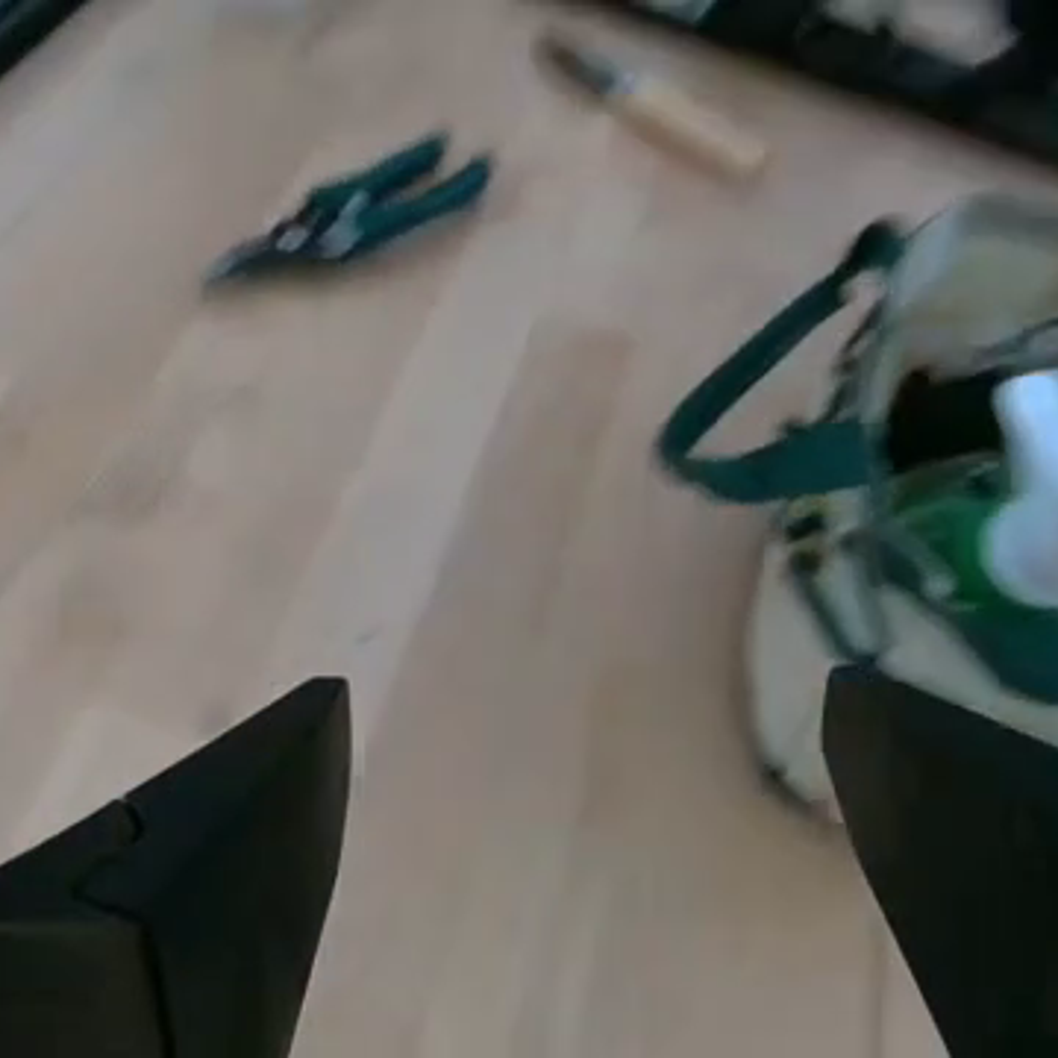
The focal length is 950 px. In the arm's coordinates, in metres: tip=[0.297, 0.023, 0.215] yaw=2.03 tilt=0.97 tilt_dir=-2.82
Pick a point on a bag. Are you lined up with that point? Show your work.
Bag: at (850, 474)
Spot straight below the gripper: (372, 1011)
Error right in the image ~ 0.097 m
Error up in the image ~ 0.105 m
Image right, in the arm's axes = (cos(yaw), sin(yaw)) = (cos(2.03), sin(2.03)) = (-0.443, 0.896)
Image up, in the arm's axes = (-sin(yaw), cos(yaw)) = (-0.896, -0.443)
Move = error right * image right + error up * image up = 0.097 * (-0.443, 0.896) + 0.105 * (-0.896, -0.443) = (-0.137, 0.040) m
New position = tip + move = (0.297, 0.023) + (-0.137, 0.040) = (0.160, 0.063) m
Length of the move = sqrt((-0.137)**2 + 0.040**2) = 0.143 m
Lined up (within 0.02 m)? 0.143 >= 0.02, so no
